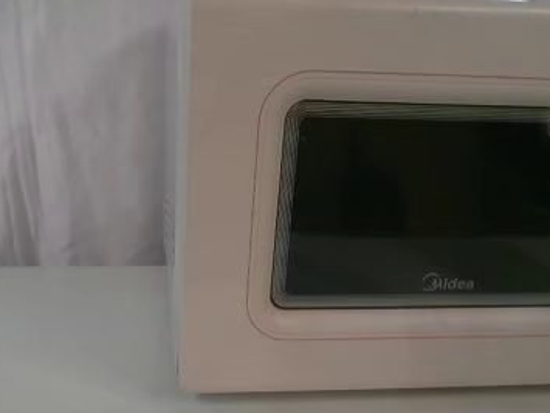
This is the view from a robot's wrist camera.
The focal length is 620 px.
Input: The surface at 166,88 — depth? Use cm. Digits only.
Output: 64.0
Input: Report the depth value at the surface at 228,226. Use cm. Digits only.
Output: 34.7
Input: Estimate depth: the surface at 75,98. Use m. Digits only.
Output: 0.622
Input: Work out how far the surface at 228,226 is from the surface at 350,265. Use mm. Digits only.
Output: 82
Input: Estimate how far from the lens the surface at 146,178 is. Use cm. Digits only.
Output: 66.1
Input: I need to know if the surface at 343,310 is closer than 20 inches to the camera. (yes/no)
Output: Yes
